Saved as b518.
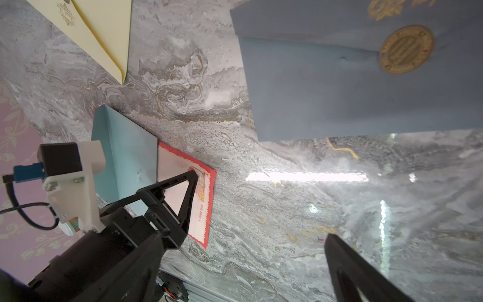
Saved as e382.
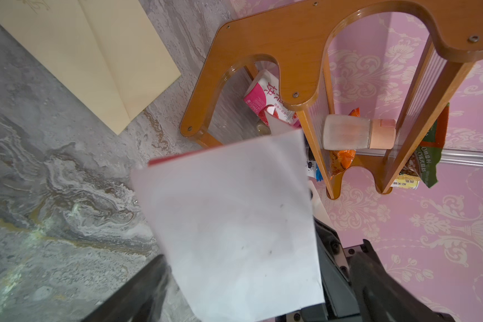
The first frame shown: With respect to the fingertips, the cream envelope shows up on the left side of the frame.
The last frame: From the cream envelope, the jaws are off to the right as seen in the photo.
